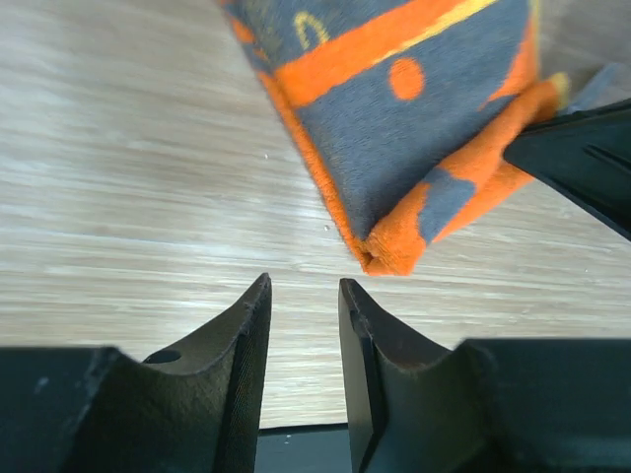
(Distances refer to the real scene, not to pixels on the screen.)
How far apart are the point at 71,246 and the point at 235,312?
12.6cm

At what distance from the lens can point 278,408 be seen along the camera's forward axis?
26.8 centimetres

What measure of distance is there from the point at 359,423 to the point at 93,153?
0.159 meters

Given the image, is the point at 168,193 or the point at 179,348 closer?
the point at 179,348

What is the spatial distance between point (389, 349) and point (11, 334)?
0.207 m

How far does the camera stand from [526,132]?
0.199m

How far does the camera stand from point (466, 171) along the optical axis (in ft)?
0.633

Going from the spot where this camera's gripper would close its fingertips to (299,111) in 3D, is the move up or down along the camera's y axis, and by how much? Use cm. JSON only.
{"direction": "up", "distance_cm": 7.7}

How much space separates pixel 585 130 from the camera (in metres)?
0.178

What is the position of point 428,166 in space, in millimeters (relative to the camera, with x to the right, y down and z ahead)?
(59, -39, 205)

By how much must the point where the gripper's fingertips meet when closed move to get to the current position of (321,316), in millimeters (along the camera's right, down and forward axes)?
(7, 31, 96)

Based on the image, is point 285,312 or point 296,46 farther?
point 285,312

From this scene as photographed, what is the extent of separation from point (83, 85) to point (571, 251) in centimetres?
32.1

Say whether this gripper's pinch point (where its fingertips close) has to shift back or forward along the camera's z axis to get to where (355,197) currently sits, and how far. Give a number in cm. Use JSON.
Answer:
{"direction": "forward", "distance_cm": 5.2}

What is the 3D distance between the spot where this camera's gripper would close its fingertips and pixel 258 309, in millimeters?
40

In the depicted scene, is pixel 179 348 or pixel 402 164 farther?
pixel 402 164

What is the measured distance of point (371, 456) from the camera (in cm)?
8.1

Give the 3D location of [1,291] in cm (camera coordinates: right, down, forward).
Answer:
(-15.2, 2.5, 18.5)

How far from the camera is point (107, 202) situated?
182 mm

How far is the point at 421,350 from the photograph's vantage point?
78mm

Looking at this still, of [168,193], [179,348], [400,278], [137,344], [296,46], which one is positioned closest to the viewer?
[179,348]

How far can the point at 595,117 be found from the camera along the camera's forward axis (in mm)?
179

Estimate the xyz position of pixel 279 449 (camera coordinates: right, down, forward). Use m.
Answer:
(-0.027, 0.155, 0.282)

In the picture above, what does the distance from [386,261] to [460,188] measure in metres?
0.052

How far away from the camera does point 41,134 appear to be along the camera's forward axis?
0.163 m

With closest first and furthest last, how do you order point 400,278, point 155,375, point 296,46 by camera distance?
1. point 155,375
2. point 296,46
3. point 400,278

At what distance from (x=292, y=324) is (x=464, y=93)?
0.163 m
